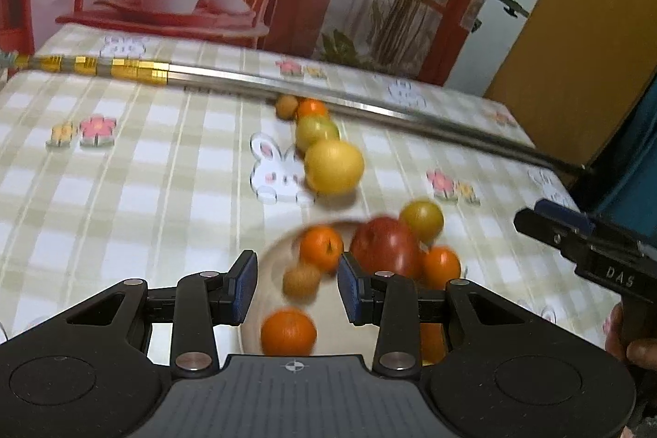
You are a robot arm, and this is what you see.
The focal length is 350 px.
- If a scanner swept across the photo starting from its left edge, which would it reach first, the small brown fruit near (302, 281) or the yellow-green fruit near (421, 219)?
- the small brown fruit
- If you removed whichever of the yellow-green fruit near (421, 219) or the small brown fruit near (302, 281) is further left in the image, which would remain?
- the yellow-green fruit
